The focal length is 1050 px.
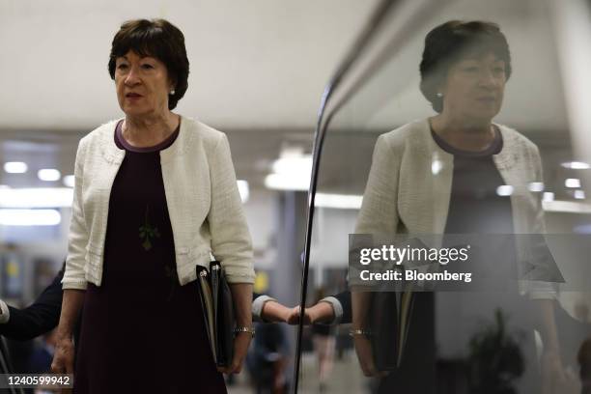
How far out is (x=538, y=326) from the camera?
2328 millimetres

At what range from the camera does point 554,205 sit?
91.5 inches

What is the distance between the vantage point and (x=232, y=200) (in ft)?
9.15

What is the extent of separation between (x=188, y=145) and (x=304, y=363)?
2.36ft

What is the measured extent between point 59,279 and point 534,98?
4.68 feet

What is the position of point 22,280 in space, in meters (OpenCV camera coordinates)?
(-0.80, 0.25, 3.09)

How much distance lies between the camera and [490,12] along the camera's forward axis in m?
2.35

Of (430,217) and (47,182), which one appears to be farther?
(47,182)

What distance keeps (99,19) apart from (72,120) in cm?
31

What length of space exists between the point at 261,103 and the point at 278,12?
0.93 ft

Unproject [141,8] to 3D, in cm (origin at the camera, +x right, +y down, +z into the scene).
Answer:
(-46, -56, 313)

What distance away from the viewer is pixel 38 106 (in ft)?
10.4

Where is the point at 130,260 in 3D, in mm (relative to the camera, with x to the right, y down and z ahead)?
(-424, 163, 2701)

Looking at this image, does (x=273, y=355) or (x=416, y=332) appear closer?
(x=416, y=332)

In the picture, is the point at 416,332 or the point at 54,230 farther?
the point at 54,230

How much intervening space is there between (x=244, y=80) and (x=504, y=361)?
1233 mm

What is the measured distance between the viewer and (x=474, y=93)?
2.41m

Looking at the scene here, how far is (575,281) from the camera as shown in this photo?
2361mm

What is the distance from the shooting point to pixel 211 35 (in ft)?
10.2

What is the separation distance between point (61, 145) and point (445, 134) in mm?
1219

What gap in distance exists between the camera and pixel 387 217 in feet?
8.46
